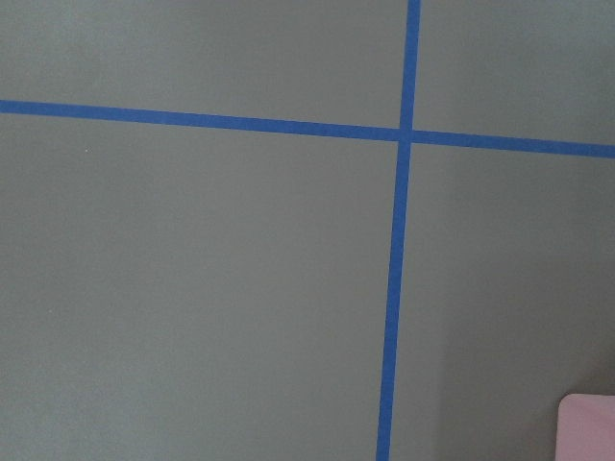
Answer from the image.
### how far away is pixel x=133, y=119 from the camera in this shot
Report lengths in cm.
Approximately 34.6 cm.

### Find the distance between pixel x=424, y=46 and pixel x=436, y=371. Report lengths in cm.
They're about 25.2 cm apart.

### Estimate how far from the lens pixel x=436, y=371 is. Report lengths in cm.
I'd say 34.4 cm.

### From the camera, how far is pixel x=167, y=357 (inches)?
I'd estimate 13.5 in.

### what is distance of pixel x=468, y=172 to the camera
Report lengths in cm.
I'd say 34.6 cm.

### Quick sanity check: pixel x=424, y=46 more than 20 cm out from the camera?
yes

